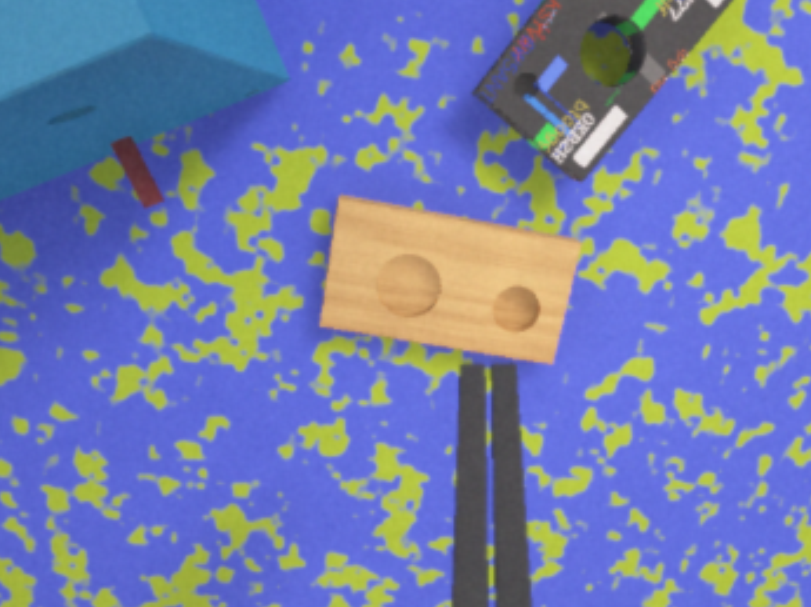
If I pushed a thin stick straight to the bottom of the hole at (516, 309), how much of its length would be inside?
about 0.6 centimeters
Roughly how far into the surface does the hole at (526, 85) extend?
about 0.3 centimeters
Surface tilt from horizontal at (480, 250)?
about 0 degrees
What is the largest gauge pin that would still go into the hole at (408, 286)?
about 1.9 centimeters
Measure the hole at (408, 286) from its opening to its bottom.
about 0.4 centimeters
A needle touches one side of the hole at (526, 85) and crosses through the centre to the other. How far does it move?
about 0.7 centimeters
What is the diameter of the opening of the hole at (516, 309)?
about 1.5 centimeters
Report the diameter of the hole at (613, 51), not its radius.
about 1.8 centimeters
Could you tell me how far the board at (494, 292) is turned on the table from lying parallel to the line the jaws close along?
about 12 degrees
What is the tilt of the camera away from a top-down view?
about 14 degrees
